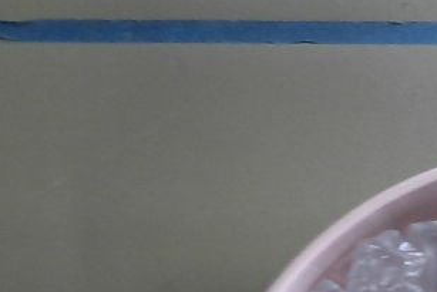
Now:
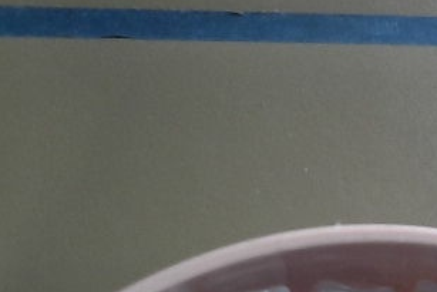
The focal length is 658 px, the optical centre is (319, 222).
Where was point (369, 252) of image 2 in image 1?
out of view
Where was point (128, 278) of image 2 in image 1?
[313, 227]
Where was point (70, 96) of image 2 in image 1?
[270, 87]
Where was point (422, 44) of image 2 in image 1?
out of view
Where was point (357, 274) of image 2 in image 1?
out of view
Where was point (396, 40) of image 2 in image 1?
out of view
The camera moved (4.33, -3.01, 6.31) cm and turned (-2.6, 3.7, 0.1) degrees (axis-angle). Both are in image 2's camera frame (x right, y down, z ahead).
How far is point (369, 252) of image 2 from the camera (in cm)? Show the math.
Same point in image 1: out of view, so can't triangulate
Estimated depth: about 14.5 cm
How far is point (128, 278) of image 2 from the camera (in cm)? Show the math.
Same point in image 1: (313, 227)
Lens distortion: small
Corrected for the turn = (313, 227) rotated by (2.6, -3.7, -0.1) degrees = (270, 197)
Disparity in x = 270 - 128 = 142 px
Pixels from centre = 270 - 319 = -49 px
Depth = (focal length * move right - pixels from centre * move ahead) / disparity = (658 * 4.33 - (-49) * 6.31) / 142 = (2849.14 - (-309.19)) / 142 = 3158.33 / 142 = 22.2 cm
